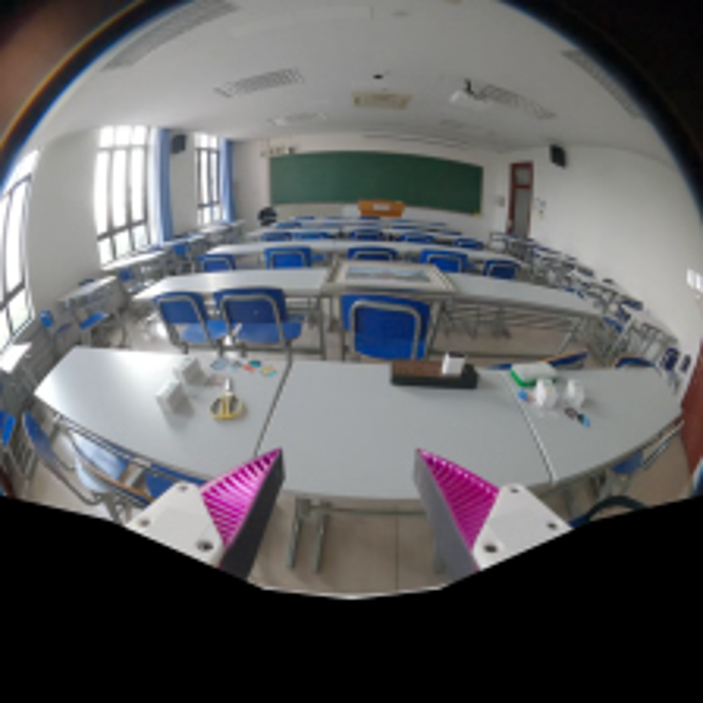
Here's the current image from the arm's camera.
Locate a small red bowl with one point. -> No small red bowl visible
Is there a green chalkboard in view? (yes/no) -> Yes
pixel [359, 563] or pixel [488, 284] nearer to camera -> Pixel [359, 563]
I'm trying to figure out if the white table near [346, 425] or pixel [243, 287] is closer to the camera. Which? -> The white table near [346, 425]
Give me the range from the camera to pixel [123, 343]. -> 7.4ft
